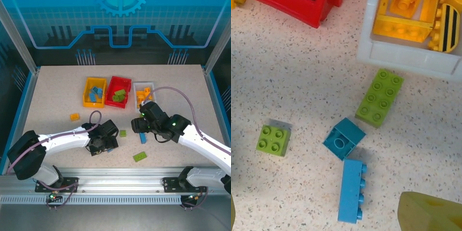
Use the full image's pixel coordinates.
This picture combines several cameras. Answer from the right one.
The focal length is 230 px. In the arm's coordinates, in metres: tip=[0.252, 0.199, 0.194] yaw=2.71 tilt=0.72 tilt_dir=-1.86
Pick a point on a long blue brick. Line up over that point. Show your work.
Long blue brick: at (352, 190)
Going straight down, the gripper lands at: (336, 186)
Error right in the image ≈ 0.018 m
Error up in the image ≈ -0.003 m
Image right, in the arm's axes = (cos(yaw), sin(yaw)) = (cos(2.71), sin(2.71)) = (-0.908, 0.418)
Image up, in the arm's axes = (-sin(yaw), cos(yaw)) = (-0.418, -0.908)
Move = error right × image right + error up × image up = 0.018 × (-0.908, 0.418) + (-0.003) × (-0.418, -0.908) = (-0.015, 0.010) m
Target = tip + move = (0.252, 0.199) + (-0.015, 0.010) = (0.237, 0.209) m
Length of the move = √((-0.015)² + 0.010²) = 0.018 m
Lined up to begin with (within 0.02 m)? 0.018 < 0.02, so yes
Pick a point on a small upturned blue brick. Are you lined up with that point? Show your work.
Small upturned blue brick: at (344, 138)
Going straight down, the gripper lands at: (336, 186)
Error right in the image ≈ 0.012 m
Error up in the image ≈ 0.053 m
Image right, in the arm's axes = (cos(yaw), sin(yaw)) = (cos(2.71), sin(2.71)) = (-0.908, 0.418)
Image up, in the arm's axes = (-sin(yaw), cos(yaw)) = (-0.418, -0.908)
Move = error right × image right + error up × image up = 0.012 × (-0.908, 0.418) + 0.053 × (-0.418, -0.908) = (-0.033, -0.043) m
Target = tip + move = (0.252, 0.199) + (-0.033, -0.043) = (0.219, 0.156) m
Length of the move = √((-0.033)² + (-0.043)²) = 0.054 m
Lined up (within 0.02 m)? 0.054 ≥ 0.02, so no
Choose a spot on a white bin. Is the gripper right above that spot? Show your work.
White bin: at (405, 55)
Going straight down, the gripper lands at: (336, 186)
Error right in the image ≈ 0.083 m
Error up in the image ≈ 0.138 m
Image right, in the arm's axes = (cos(yaw), sin(yaw)) = (cos(2.71), sin(2.71)) = (-0.908, 0.418)
Image up, in the arm's axes = (-sin(yaw), cos(yaw)) = (-0.418, -0.908)
Move = error right × image right + error up × image up = 0.083 × (-0.908, 0.418) + 0.138 × (-0.418, -0.908) = (-0.133, -0.091) m
Target = tip + move = (0.252, 0.199) + (-0.133, -0.091) = (0.119, 0.108) m
Length of the move = √((-0.133)² + (-0.091)²) = 0.161 m
Lined up (within 0.02 m)? 0.161 ≥ 0.02, so no
